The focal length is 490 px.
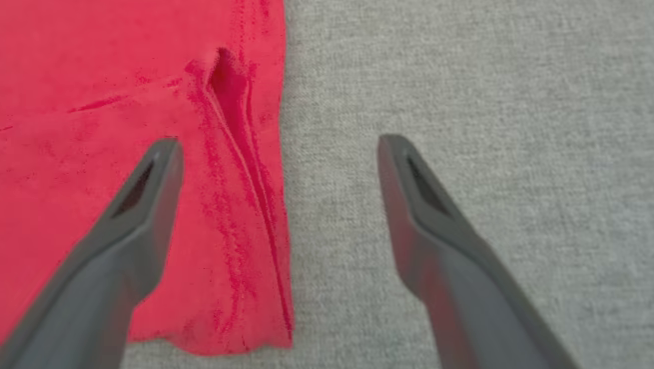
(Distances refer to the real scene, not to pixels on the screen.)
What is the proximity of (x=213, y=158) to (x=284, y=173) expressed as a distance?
2.3 centimetres

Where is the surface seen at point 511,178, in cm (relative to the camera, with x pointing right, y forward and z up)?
(5.4, 15.4, 0.2)

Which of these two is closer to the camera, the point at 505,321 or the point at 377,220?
the point at 505,321

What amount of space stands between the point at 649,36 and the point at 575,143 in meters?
0.049

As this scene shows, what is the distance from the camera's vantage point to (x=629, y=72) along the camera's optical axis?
0.163 metres

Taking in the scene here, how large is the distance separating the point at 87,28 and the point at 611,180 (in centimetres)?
18.8

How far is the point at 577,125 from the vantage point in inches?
6.23

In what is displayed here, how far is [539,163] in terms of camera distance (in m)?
0.155

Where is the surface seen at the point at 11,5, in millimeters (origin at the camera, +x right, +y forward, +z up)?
(-134, 187, 75)

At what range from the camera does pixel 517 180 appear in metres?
0.154

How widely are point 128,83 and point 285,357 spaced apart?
0.106m

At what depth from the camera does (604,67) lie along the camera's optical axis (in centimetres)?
16.5

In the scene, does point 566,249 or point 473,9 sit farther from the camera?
point 473,9

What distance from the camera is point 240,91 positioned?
161mm

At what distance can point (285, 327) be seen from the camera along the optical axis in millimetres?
142

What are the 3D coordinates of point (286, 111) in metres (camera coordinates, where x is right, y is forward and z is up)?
(-0.014, 0.166, 0.025)

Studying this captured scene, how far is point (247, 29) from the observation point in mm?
171

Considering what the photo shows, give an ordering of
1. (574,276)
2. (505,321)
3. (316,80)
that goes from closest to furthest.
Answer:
(505,321)
(574,276)
(316,80)

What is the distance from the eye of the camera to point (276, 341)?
5.62 inches

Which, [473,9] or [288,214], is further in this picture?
[473,9]

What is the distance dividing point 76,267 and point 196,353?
0.266 feet

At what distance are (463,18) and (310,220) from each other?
0.089 m

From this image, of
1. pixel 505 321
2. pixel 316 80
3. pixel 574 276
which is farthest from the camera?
pixel 316 80
